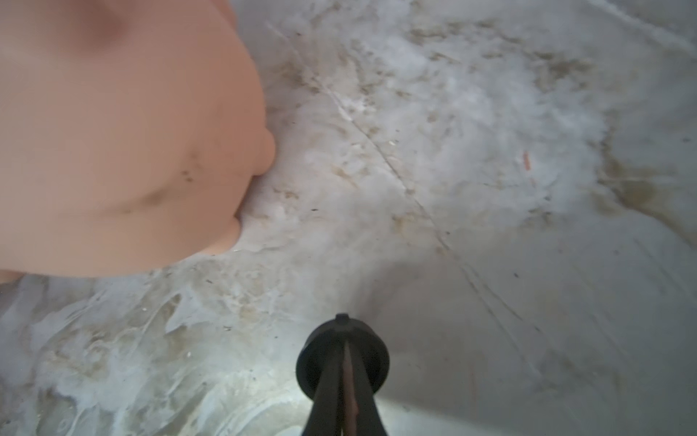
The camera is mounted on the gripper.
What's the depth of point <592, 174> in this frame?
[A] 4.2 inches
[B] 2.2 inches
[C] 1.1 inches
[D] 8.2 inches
A

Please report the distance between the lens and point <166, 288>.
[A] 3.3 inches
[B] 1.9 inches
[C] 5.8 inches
C

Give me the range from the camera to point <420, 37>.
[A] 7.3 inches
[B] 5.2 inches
B

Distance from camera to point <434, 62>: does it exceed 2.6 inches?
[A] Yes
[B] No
A

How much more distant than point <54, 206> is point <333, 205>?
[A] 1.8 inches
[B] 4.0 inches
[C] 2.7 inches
C

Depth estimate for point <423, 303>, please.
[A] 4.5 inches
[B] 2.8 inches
A

